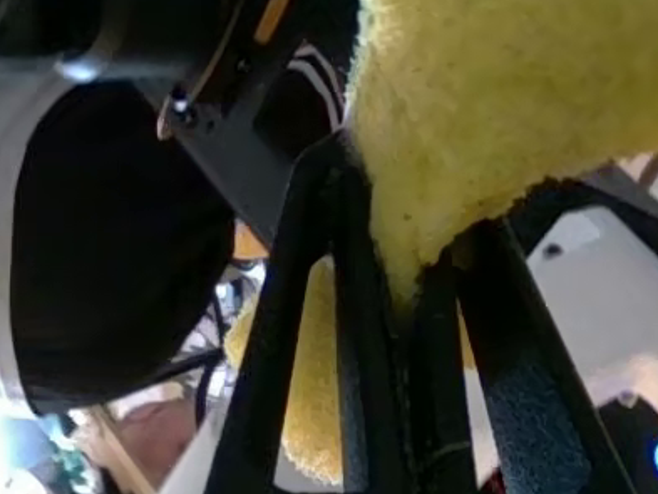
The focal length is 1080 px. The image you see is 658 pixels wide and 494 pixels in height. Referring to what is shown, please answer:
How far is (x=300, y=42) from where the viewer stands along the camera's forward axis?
53.8 centimetres

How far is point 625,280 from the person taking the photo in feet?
1.342

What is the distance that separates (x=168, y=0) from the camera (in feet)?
1.665

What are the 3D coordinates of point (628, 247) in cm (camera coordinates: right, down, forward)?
(11.5, -0.1, 42.7)

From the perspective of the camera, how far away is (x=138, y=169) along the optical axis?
1089 millimetres

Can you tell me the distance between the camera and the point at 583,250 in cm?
41.6

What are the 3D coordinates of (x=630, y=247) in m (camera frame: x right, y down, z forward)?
(0.116, -0.001, 0.427)

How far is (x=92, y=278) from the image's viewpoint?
3.454 feet

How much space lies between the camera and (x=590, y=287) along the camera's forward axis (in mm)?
398

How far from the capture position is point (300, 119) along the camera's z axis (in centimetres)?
54.4

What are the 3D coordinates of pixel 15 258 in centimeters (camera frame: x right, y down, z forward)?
(-29.5, 1.0, 100.4)

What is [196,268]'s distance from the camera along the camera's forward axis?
3.760 feet
